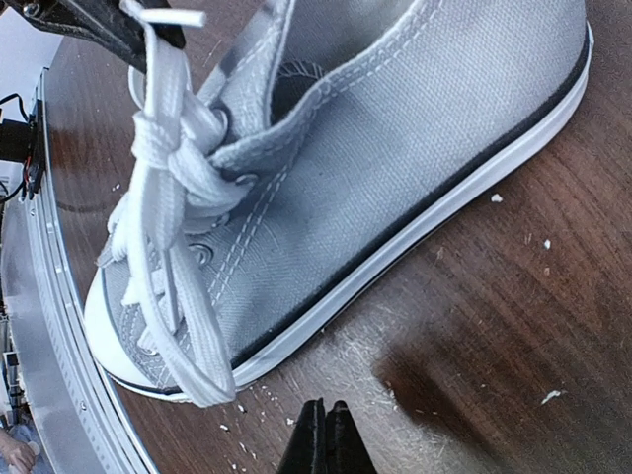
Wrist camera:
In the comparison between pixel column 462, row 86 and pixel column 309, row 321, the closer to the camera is pixel column 462, row 86.
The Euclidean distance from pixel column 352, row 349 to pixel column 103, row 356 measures 12 cm.
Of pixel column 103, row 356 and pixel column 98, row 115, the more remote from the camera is pixel column 98, row 115.
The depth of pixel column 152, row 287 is 7 cm.
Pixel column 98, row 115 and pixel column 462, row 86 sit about 30 cm from each other.
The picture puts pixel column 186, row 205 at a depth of 7 cm.
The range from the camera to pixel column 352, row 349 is 12 cm.
